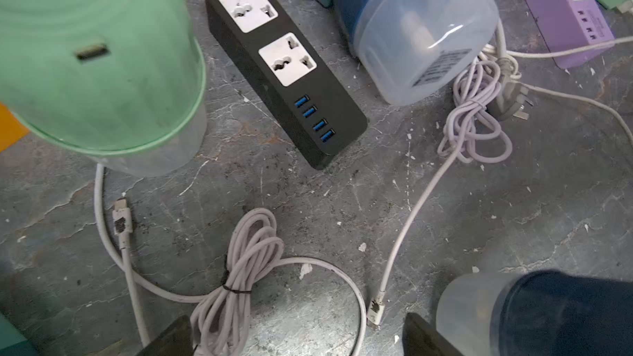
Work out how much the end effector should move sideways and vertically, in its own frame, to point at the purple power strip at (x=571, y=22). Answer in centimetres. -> 32.0 cm to the right, then 13.8 cm up
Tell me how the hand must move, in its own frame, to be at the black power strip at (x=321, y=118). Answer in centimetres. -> 1.7 cm to the right, then 6.0 cm up, then 12.1 cm forward
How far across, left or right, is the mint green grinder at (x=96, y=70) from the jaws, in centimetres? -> 6.7 cm to the left
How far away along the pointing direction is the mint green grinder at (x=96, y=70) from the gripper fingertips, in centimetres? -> 2.5 cm
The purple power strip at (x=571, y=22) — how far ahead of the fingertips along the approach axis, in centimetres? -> 26.7 cm
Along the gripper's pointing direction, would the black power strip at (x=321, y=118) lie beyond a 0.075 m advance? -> Yes
